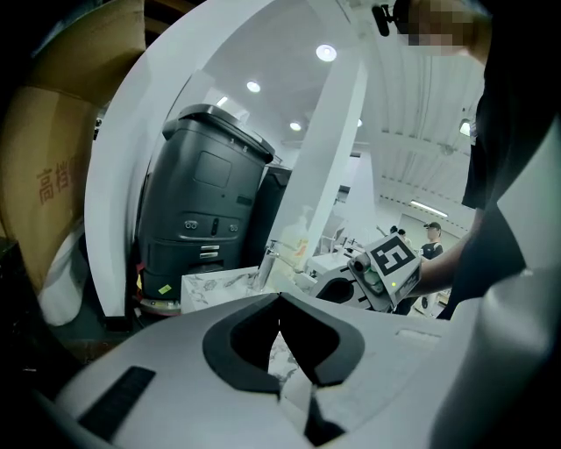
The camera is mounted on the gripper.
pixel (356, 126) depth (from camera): 69.4 centimeters
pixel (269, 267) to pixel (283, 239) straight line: 10.1 centimeters
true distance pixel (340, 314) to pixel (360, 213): 552.4 centimeters
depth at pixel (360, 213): 463.8 centimeters
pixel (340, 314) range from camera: 6.3 centimeters
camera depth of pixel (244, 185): 66.4 centimeters
